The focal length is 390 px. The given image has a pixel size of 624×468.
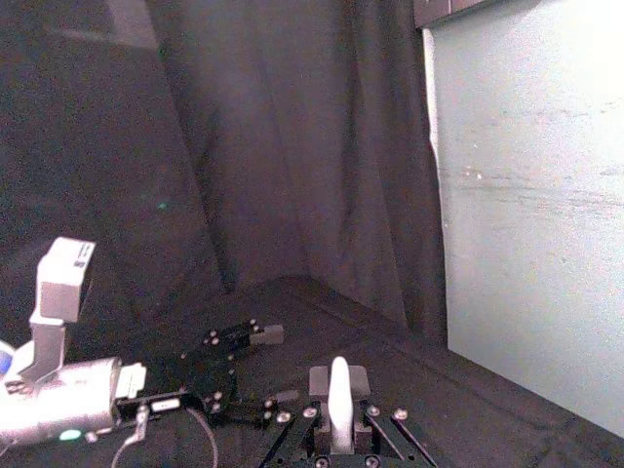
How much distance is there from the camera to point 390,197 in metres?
0.851

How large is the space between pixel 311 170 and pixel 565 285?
1.707 feet

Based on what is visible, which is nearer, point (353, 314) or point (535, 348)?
point (353, 314)

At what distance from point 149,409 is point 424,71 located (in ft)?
2.489

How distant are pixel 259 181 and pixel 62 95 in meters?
0.365

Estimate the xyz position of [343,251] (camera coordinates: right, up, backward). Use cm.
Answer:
(7.4, -3.8, -88.2)

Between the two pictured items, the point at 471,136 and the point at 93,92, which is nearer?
the point at 93,92

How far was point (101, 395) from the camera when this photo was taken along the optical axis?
309 mm

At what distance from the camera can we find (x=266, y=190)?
2.635ft

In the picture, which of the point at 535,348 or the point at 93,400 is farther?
the point at 535,348

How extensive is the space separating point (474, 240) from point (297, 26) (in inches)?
21.93

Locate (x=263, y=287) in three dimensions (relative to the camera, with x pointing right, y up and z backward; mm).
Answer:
(-103, -114, -831)

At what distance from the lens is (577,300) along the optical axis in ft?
2.156

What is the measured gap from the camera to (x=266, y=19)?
71.1 centimetres

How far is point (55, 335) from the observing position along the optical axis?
10.35 inches

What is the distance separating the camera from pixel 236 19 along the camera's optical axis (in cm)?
69.7

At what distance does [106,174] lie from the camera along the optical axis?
67.0cm
